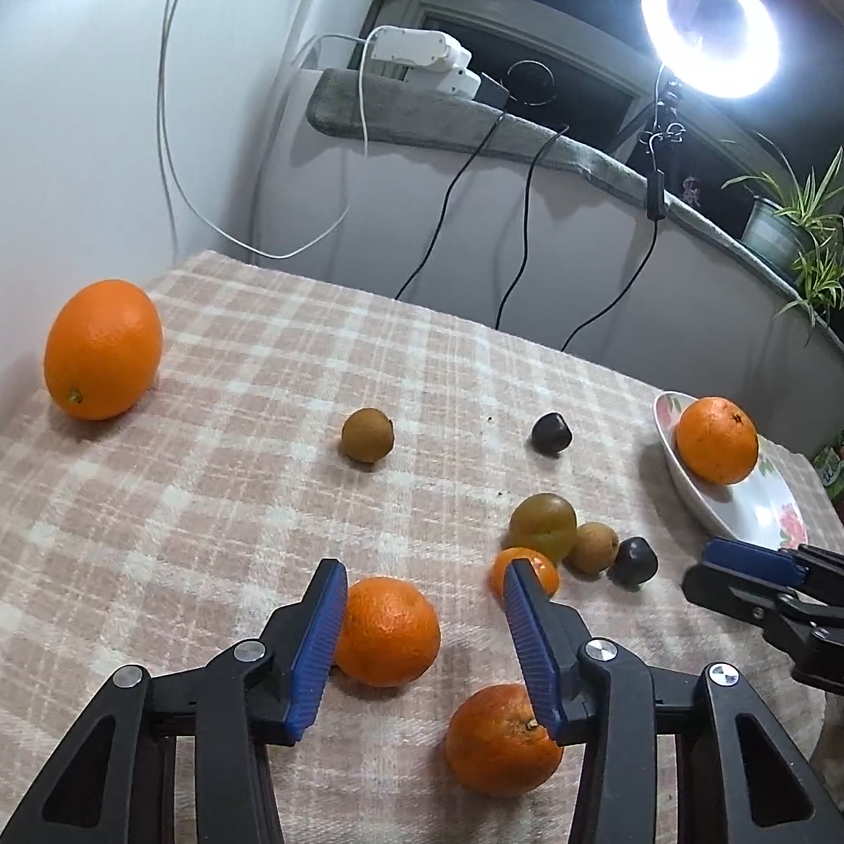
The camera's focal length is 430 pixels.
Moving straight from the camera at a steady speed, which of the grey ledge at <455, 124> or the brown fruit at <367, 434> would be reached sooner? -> the brown fruit
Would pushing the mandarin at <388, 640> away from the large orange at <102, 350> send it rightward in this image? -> yes
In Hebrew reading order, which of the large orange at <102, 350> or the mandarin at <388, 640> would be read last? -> the large orange
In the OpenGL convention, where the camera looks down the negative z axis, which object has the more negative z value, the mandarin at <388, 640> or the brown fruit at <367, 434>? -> the brown fruit
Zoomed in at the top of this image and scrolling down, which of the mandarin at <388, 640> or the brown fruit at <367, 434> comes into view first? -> the brown fruit
